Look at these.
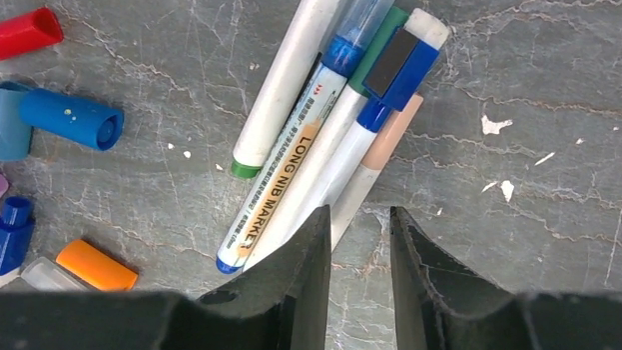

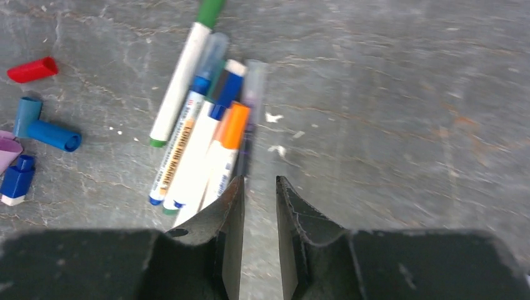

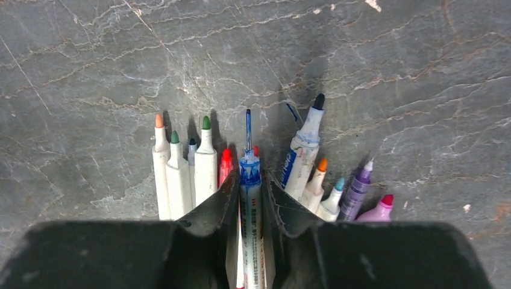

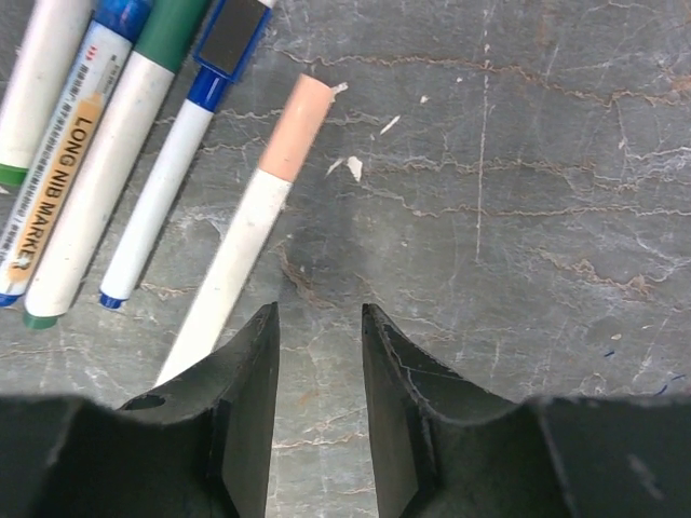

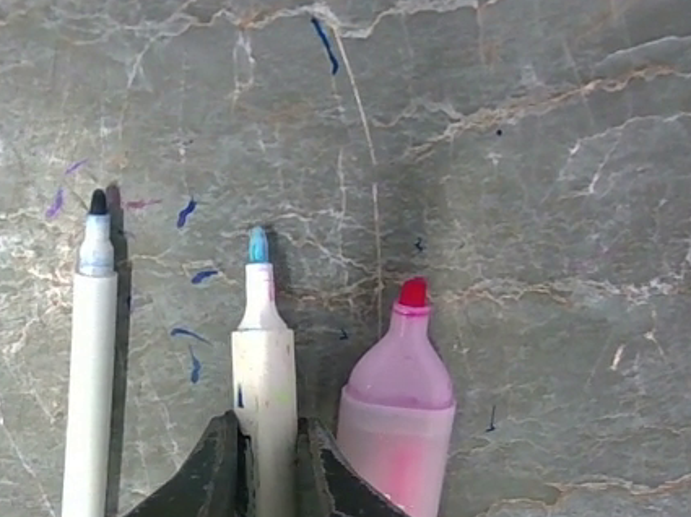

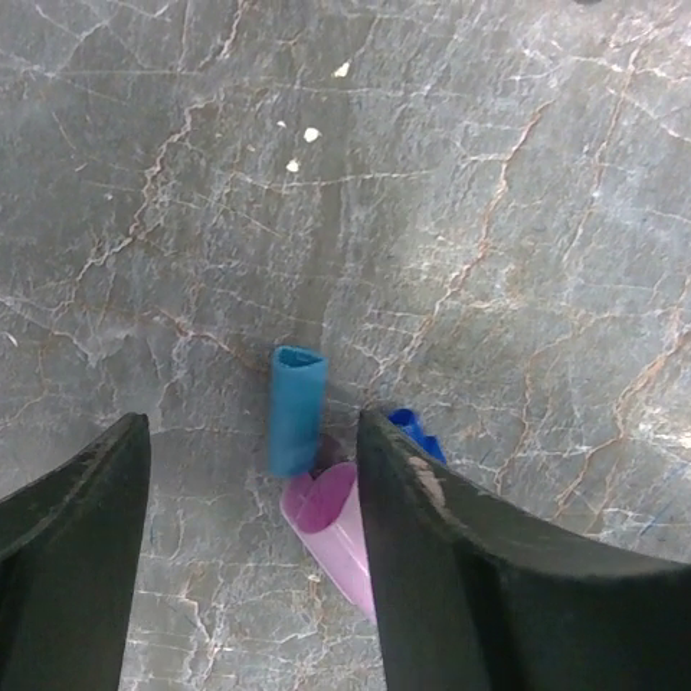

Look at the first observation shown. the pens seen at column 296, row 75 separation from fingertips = 53 millimetres.
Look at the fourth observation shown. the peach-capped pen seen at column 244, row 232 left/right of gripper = Left.
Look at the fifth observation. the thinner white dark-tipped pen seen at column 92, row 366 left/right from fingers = Left by 38 millimetres.
